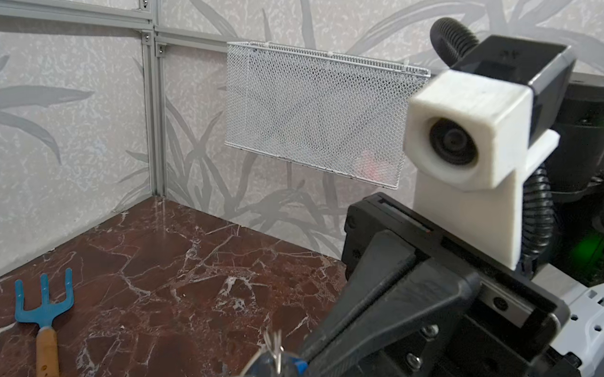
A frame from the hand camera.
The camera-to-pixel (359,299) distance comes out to 138mm.
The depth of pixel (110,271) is 540mm.
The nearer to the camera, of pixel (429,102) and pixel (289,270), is pixel (429,102).
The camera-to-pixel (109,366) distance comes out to 392mm.
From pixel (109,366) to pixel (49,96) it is 457mm.
